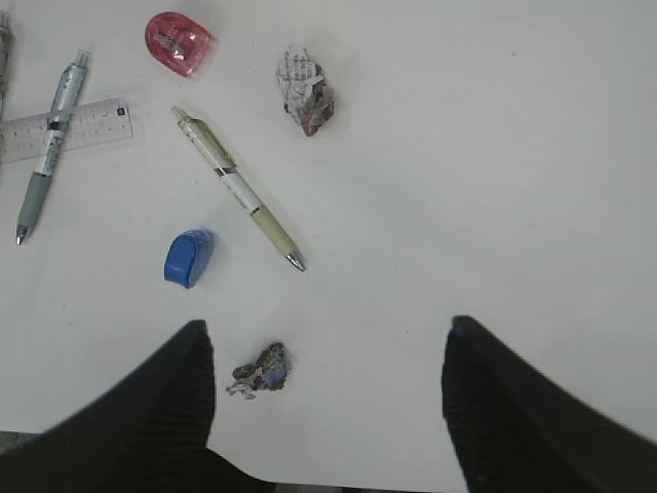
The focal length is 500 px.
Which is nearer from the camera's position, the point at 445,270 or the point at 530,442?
the point at 530,442

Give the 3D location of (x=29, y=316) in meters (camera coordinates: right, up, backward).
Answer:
(-0.226, -0.067, -0.382)

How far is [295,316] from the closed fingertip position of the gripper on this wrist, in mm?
247

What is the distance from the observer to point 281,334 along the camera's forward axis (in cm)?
36.5

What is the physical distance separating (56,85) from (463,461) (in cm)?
38.5

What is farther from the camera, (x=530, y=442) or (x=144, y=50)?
(x=144, y=50)

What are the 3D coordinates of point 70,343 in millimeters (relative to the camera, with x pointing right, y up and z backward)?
(-194, -87, -379)

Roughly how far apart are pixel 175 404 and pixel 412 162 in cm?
28.6

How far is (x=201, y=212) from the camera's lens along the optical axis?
0.368 m

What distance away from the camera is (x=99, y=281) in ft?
1.234

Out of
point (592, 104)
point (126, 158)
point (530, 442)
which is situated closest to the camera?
point (530, 442)

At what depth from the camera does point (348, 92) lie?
35.7 cm

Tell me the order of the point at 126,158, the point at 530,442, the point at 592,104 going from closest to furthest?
the point at 530,442
the point at 592,104
the point at 126,158

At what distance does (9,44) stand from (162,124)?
13.1 centimetres

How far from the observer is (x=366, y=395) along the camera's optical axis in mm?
360

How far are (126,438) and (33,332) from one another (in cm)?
36.8

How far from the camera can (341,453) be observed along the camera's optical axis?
1.191ft

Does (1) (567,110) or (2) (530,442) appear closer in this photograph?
(2) (530,442)

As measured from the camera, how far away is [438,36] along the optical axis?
0.351 metres

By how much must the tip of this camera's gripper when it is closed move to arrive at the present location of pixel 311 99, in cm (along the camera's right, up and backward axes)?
(-1.1, 11.0, -21.2)

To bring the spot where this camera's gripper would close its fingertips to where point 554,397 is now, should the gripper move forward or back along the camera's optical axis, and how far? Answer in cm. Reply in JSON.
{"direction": "back", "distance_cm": 3.8}

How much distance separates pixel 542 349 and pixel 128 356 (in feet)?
0.973

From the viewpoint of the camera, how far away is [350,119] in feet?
1.173

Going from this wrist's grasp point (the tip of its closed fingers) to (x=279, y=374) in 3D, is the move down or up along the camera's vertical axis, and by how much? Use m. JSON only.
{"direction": "down", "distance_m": 0.076}

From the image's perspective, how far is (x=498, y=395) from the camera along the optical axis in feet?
0.286

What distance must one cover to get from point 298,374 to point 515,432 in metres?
0.298

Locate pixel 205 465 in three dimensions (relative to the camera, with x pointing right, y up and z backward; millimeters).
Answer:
(-92, -176, -374)
